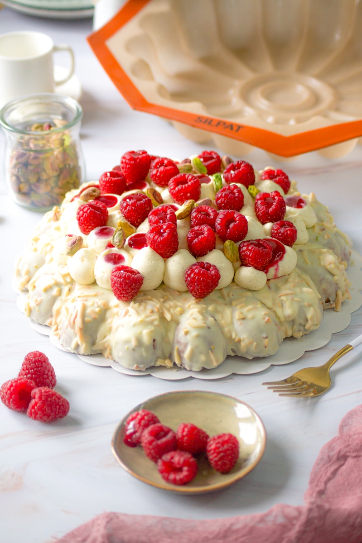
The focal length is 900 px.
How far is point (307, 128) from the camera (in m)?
0.77
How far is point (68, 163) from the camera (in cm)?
74.3
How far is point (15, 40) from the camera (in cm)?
85.5
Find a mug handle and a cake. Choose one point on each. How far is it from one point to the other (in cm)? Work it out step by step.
Mug handle: at (72, 62), depth ≈ 87.6 cm
Cake: at (176, 257), depth ≈ 61.2 cm
Difference in the image plane ≈ 22.0 cm
Depth difference = 87.6 - 61.2 = 26.4 cm
Total distance = √(difference in the image plane² + depth difference²) = √(22.0² + 26.4²) = 34.4 cm
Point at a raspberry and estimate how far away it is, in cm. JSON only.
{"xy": [47, 405], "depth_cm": 56.7}
